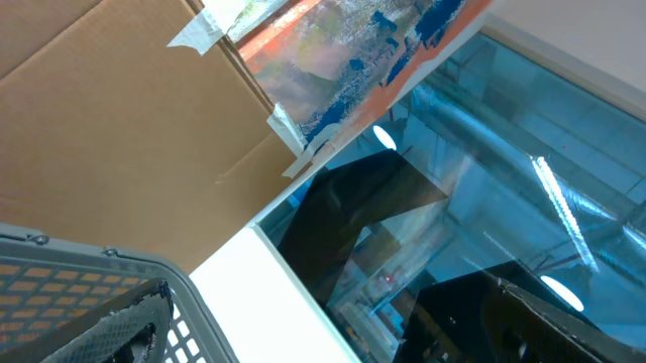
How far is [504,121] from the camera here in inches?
90.20

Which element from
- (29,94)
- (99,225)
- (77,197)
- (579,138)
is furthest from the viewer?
(579,138)

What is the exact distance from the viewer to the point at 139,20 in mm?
407

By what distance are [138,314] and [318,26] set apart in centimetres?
61.2

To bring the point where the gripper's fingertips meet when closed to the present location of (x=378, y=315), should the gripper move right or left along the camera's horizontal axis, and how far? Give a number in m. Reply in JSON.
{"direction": "right", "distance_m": 0.125}

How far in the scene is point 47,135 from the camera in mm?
429

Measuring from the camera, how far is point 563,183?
215.4cm

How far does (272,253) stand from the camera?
0.891 m

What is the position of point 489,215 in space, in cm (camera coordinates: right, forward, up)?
(134.7, 268.1, -27.7)

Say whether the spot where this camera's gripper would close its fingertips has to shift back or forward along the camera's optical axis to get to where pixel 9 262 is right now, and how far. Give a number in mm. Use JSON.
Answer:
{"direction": "forward", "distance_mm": 258}

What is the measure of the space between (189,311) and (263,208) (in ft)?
1.237

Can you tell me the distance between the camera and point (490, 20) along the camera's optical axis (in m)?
0.990

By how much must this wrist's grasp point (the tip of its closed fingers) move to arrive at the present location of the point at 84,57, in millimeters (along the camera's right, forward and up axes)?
(-293, 301, 185)

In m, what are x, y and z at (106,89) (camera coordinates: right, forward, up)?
(-0.294, 0.437, 0.124)

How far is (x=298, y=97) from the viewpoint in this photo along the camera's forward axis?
695mm

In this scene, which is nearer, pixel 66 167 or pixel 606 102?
pixel 66 167

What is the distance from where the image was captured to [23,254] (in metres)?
0.359

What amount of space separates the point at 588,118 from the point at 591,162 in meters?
0.281

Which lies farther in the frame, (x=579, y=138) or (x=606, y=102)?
(x=579, y=138)

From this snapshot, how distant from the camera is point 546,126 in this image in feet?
6.873

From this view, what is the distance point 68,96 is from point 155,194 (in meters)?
0.243

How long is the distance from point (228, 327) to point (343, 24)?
2.435 ft

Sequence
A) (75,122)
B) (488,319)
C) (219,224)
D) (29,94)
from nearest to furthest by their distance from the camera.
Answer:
1. (488,319)
2. (29,94)
3. (75,122)
4. (219,224)

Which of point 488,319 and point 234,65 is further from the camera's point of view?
point 234,65

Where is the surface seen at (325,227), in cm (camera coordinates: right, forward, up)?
(0.1, 90.5, -12.6)

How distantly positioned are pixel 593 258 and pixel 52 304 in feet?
9.143

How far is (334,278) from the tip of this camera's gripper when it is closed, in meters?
0.777
